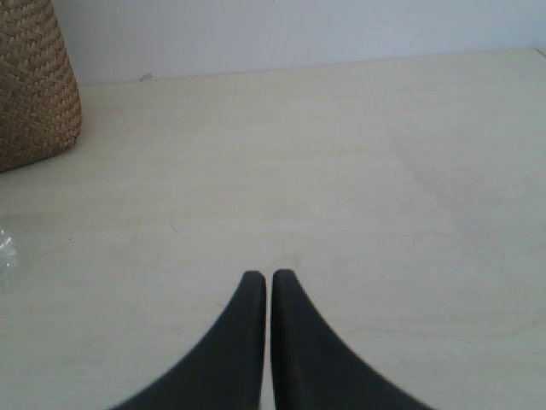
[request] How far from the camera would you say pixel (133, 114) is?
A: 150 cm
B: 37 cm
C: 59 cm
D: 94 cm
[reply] C
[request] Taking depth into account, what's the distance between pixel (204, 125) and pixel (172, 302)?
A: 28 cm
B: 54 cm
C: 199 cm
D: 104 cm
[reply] A
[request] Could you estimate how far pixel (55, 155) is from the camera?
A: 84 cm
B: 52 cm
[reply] B
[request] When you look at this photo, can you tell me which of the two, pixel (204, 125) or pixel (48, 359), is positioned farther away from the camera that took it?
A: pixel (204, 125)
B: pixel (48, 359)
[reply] A
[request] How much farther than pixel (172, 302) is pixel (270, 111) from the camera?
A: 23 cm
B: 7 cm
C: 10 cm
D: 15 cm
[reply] A
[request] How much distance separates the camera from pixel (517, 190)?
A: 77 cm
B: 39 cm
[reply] B
